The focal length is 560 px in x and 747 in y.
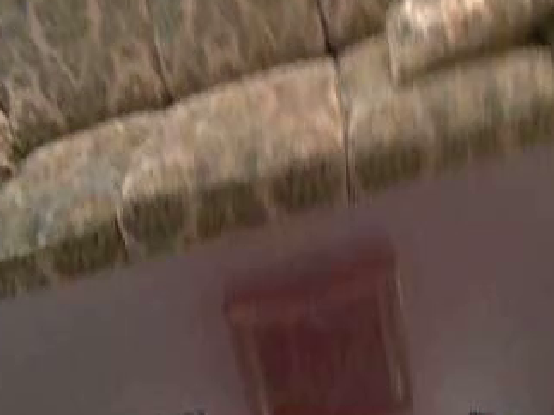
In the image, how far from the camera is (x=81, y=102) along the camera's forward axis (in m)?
1.850

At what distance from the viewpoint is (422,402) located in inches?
21.73

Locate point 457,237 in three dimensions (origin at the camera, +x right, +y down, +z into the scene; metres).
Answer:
(0.245, 0.030, 0.745)

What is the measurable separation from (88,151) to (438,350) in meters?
1.306

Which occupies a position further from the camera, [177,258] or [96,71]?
[96,71]

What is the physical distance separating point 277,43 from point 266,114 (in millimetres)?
374

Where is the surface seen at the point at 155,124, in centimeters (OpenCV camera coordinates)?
(-36.4, -18.6, 171.4)

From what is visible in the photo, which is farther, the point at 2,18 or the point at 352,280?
the point at 2,18

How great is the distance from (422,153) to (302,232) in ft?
1.529

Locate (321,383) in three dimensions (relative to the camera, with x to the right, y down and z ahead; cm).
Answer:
(5.0, 14.7, 61.3)

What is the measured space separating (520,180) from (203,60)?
3.937ft

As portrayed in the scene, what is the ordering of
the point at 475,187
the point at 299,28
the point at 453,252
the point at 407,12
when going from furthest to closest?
the point at 299,28
the point at 407,12
the point at 475,187
the point at 453,252

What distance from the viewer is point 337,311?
0.700 metres

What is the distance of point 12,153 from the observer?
72.73 inches

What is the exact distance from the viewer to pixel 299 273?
0.785 metres

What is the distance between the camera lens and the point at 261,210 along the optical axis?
49.69 inches

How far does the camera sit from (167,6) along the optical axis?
5.882 feet

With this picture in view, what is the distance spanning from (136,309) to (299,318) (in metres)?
0.270

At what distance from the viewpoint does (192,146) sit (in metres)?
1.407

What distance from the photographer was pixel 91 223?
1.350 metres

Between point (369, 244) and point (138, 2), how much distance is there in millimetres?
1274

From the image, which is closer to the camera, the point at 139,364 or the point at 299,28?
the point at 139,364

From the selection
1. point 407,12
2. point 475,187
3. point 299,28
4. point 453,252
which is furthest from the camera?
point 299,28
